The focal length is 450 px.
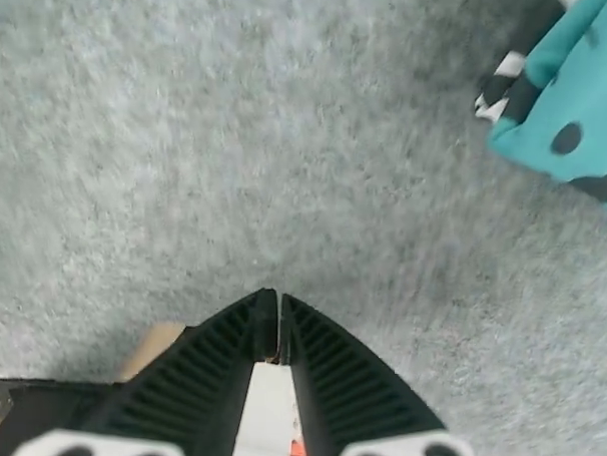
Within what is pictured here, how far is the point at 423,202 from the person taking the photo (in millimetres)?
197

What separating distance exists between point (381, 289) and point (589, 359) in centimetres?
12.2

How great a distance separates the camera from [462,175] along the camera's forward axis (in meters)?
0.190

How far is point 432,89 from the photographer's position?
0.173 metres

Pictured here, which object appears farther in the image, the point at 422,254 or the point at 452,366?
the point at 452,366

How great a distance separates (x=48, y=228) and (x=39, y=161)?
34 mm

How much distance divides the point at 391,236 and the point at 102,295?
149mm

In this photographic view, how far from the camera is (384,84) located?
6.82 inches

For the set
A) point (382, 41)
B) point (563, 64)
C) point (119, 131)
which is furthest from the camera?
point (119, 131)

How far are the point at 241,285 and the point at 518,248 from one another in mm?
132

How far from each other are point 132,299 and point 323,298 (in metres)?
0.098

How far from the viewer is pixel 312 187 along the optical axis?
0.644 feet

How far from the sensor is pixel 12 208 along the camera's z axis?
0.210 m

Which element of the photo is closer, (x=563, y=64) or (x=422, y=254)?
(x=563, y=64)

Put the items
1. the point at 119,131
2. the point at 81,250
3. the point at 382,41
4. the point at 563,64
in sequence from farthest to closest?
the point at 81,250
the point at 119,131
the point at 382,41
the point at 563,64

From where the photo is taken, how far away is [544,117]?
0.460 feet

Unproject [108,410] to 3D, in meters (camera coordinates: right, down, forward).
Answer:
(-0.035, 0.033, 0.082)

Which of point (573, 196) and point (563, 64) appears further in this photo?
point (573, 196)

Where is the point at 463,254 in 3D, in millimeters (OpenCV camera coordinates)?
(74, 12, 209)

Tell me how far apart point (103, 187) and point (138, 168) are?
0.065 feet

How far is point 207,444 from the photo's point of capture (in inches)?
3.19

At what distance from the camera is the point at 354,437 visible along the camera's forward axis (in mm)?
82

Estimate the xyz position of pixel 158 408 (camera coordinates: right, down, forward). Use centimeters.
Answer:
(-2.7, 3.4, 8.6)
